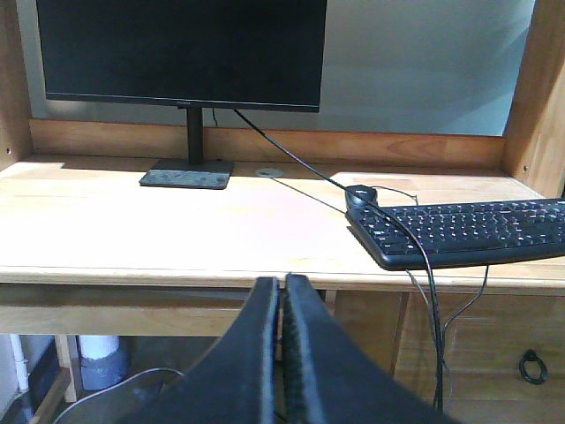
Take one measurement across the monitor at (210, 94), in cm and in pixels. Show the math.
Actual size: about 53.2 cm
Edges: (46, 94), (320, 94)
Size in pixels = 320 - 46 = 274 px
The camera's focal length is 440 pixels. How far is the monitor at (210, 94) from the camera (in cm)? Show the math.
Depth = focal length * actual size / size in pixels = 440 * 53.2 / 274 = 85.4 cm
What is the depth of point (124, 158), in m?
1.036
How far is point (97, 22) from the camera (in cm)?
81.3
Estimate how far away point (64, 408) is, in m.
1.282
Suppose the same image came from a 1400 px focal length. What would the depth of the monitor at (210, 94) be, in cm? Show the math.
Depth = focal length * actual size / size in pixels = 1400 * 53.2 / 274 = 271.8 cm
